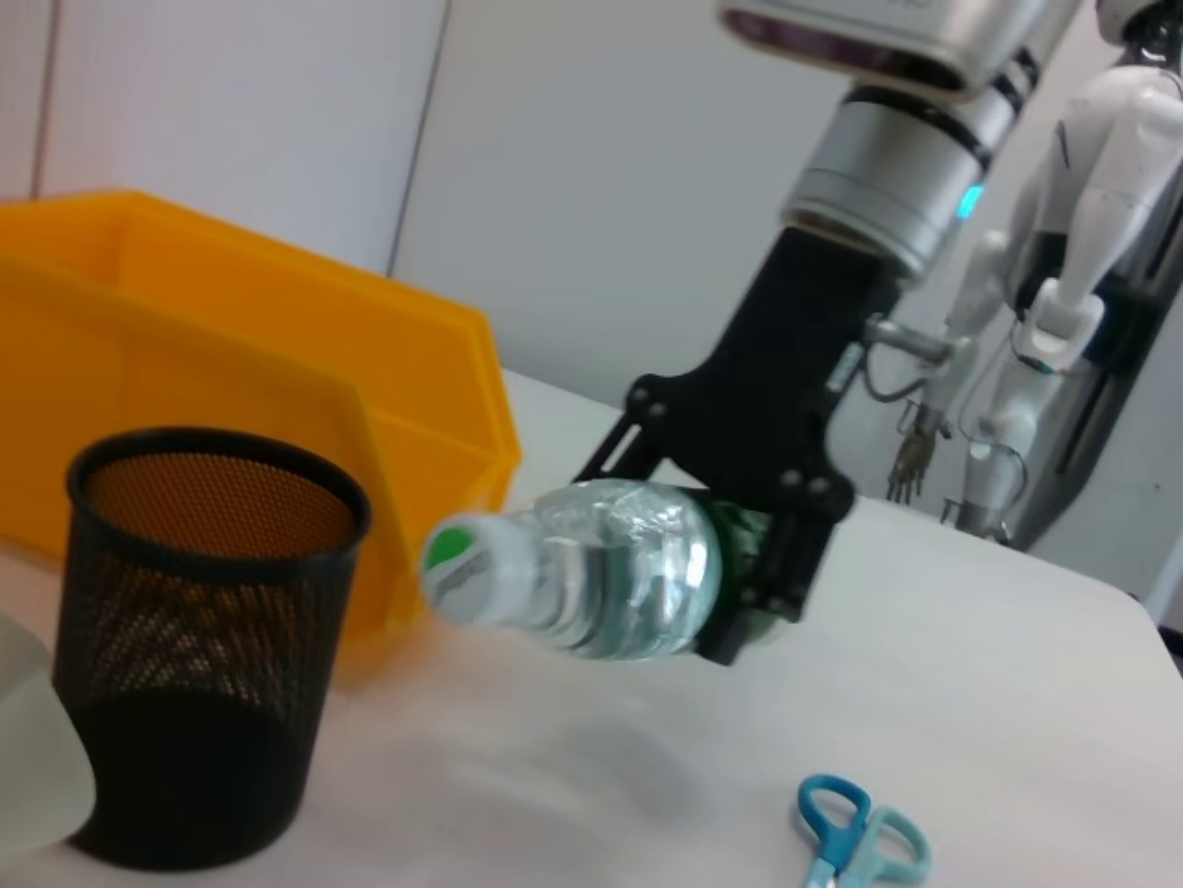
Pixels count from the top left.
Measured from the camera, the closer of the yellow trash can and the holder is the holder.
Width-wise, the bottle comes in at 5.5 centimetres.
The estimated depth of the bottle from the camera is 34.2 centimetres.
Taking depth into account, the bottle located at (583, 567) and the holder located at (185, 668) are 11.5 centimetres apart.
